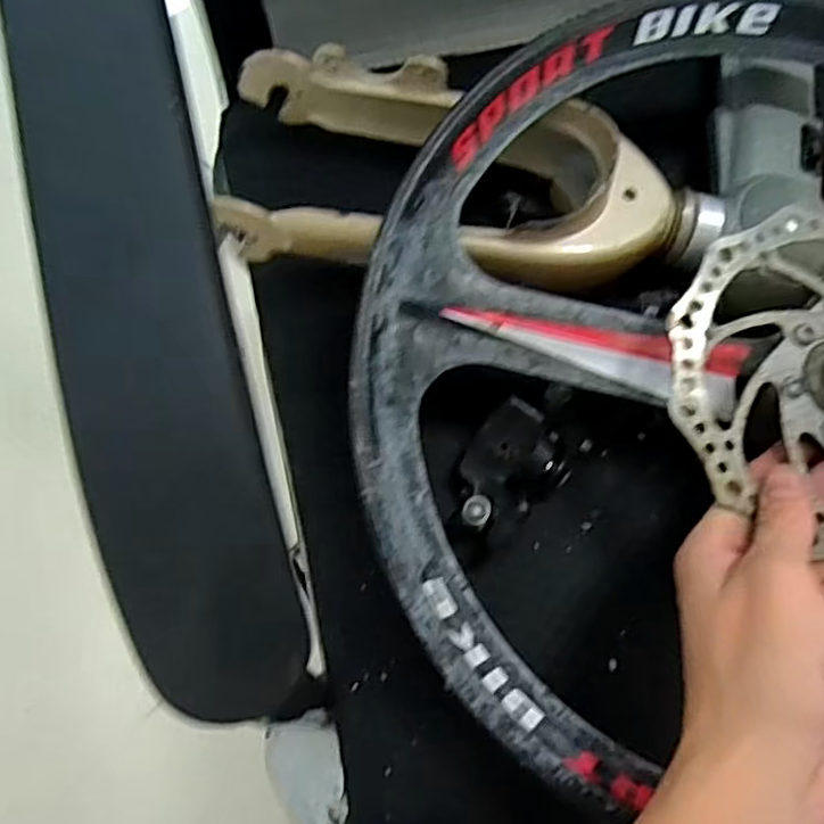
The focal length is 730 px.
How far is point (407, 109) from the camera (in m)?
0.348
